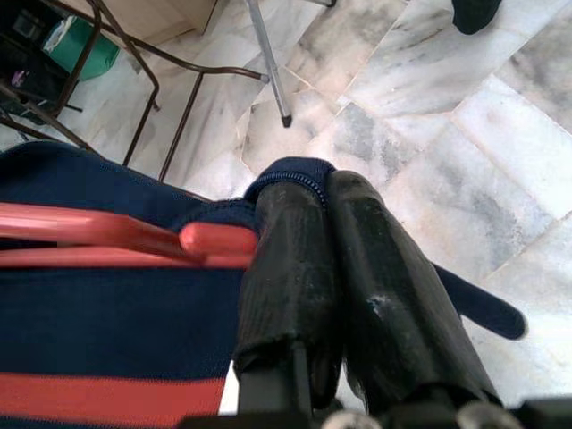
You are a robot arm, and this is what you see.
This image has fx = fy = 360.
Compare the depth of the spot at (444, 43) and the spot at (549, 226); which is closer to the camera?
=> The spot at (549, 226), by the look of it.
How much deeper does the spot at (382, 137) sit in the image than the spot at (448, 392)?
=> Around 0.769 m deeper.
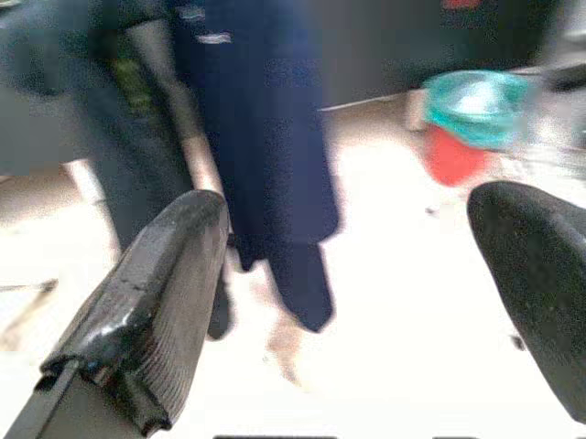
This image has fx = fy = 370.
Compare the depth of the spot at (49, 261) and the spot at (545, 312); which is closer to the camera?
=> The spot at (545, 312), by the look of it.
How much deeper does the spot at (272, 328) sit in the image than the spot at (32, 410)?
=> Around 0.744 m deeper.
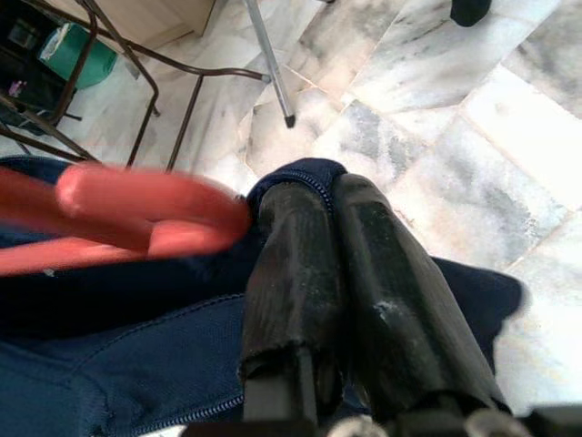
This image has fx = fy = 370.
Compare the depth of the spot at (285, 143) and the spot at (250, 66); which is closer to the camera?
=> The spot at (285, 143), by the look of it.
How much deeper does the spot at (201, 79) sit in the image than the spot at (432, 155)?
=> Around 0.389 m deeper.
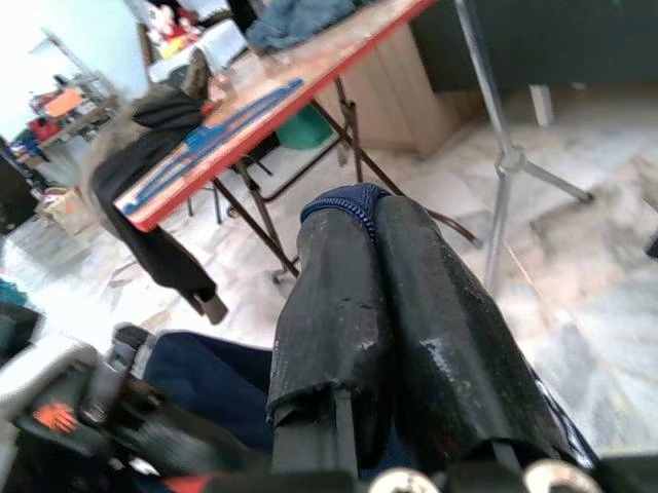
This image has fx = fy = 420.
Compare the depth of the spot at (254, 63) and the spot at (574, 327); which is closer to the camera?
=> The spot at (574, 327), by the look of it.
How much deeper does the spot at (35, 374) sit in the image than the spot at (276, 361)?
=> Around 0.108 m deeper.
